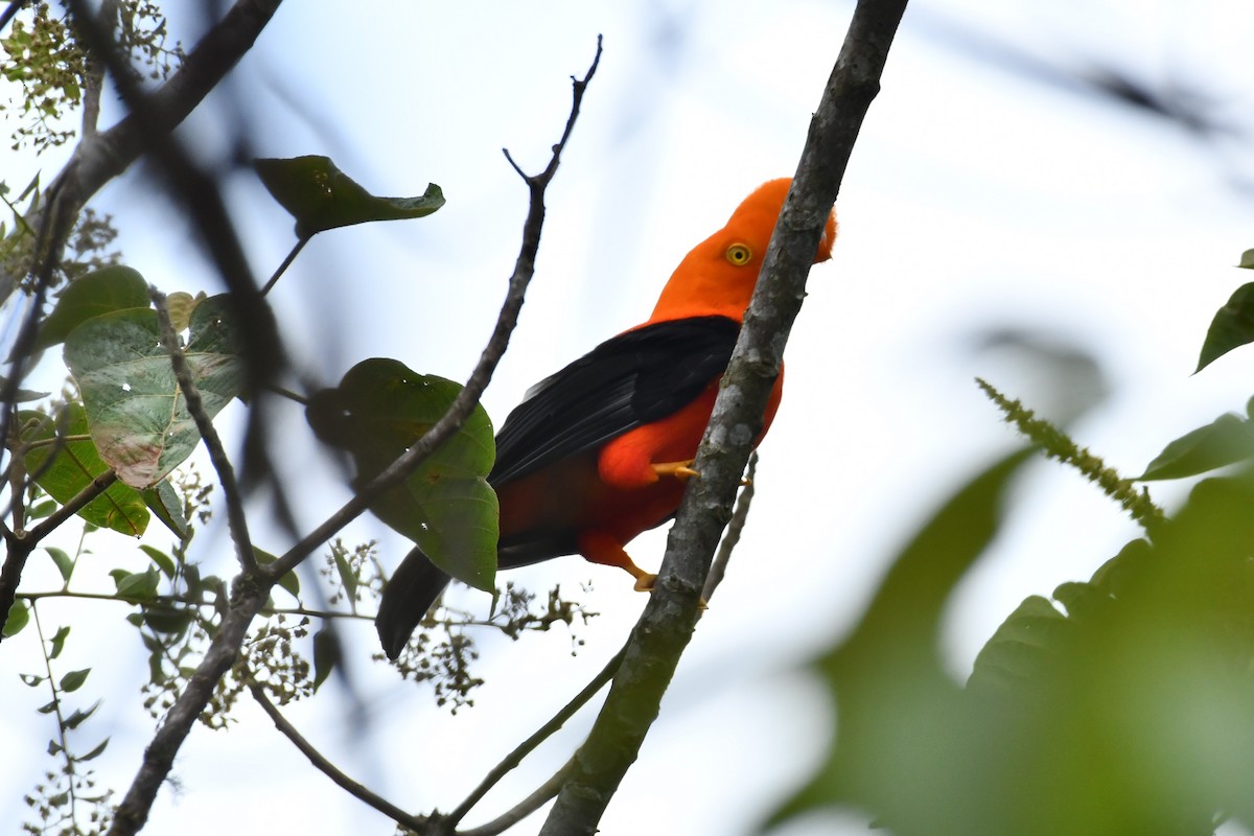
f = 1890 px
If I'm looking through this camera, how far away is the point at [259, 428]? ~51.9 centimetres
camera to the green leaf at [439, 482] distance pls ~79.6 centimetres
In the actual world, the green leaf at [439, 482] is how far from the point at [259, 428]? ~27.9 centimetres
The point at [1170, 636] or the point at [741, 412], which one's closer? the point at [1170, 636]
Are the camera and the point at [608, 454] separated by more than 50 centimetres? yes
